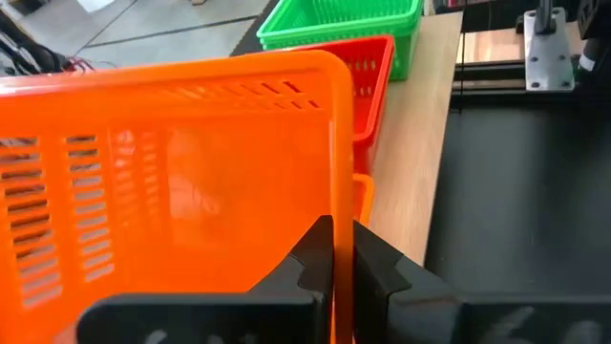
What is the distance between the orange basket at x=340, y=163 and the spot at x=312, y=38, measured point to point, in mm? 243 millimeters
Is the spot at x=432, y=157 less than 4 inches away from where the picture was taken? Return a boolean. False
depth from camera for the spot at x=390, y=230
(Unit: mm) 218 millimeters
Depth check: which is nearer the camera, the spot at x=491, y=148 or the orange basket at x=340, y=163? The orange basket at x=340, y=163
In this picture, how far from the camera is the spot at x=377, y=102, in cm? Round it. 21 centimeters
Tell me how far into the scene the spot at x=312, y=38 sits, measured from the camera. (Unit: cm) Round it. 29 centimeters
